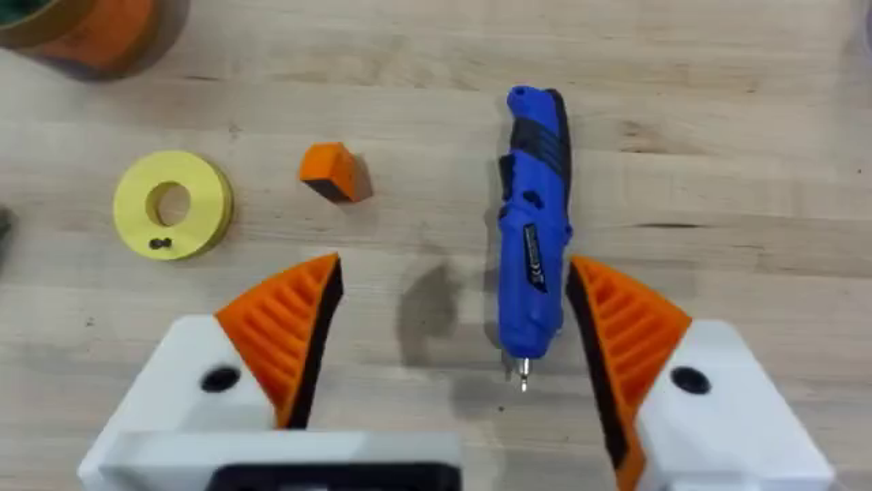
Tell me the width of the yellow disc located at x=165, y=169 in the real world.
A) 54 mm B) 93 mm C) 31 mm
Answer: B)
